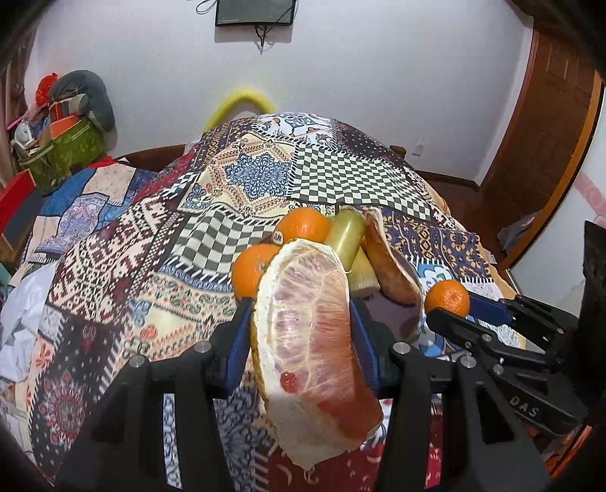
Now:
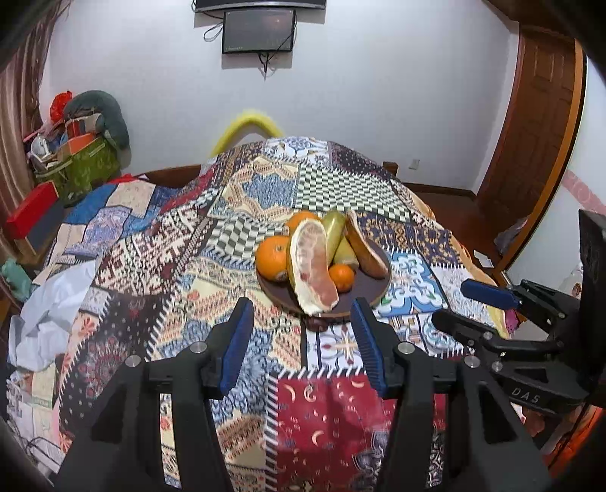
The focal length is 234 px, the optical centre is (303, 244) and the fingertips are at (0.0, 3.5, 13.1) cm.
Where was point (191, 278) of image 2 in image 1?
[146, 307]
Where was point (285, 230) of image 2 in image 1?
[276, 235]
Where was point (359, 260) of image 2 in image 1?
[379, 280]
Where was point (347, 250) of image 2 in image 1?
[364, 265]
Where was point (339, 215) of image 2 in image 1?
[356, 215]
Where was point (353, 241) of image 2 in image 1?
[372, 251]
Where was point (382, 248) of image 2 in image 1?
[406, 259]
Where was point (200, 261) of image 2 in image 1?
[158, 280]
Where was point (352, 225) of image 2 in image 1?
[375, 231]
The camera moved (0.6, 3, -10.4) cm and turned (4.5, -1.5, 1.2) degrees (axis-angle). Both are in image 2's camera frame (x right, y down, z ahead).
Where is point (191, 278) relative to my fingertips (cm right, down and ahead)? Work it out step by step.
Same point in image 1: (146, 307)
Lens distortion: too large to triangulate
Estimated depth ≈ 27.6 cm
Right of the camera ≈ -14.5 cm
Down from the camera ≈ 4.5 cm
Offset = (right, down, depth) - fingertips = (-14.5, 4.5, 27.6) - (0.0, 3.5, 13.1) = (-14.5, 1.0, 14.5) cm
Between the fingers? no
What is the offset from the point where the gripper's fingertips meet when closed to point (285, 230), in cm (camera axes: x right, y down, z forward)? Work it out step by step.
Same point in image 1: (276, 235)
Lens distortion: small
Corrected for the turn = (276, 235) rotated by (-4.5, 1.5, -1.2) degrees = (282, 254)
Parallax in y = 254 - 230 = 24 px
Pixels from centre = 254 - 244 = 10 px
Depth = (focal length × move down - pixels from centre × move ahead) / parallax = (234 × 3 - 10 × (-10.4)) / 24 = (702 - (-104)) / 24 = 806 / 24 = 33.6 cm
Right of the camera = (x - centre x) × depth / focal length = (285 - 303) × 33.6 / 234 = -2.6 cm
Down from the camera = (y - centre y) × depth / focal length = (230 - 244) × 33.6 / 234 = -2.0 cm
Offset = (right, down, depth) - fingertips = (-2.6, -2.0, 33.6) - (0.0, 3.5, 13.1) = (-2.6, -5.5, 20.5) cm
Between the fingers? no
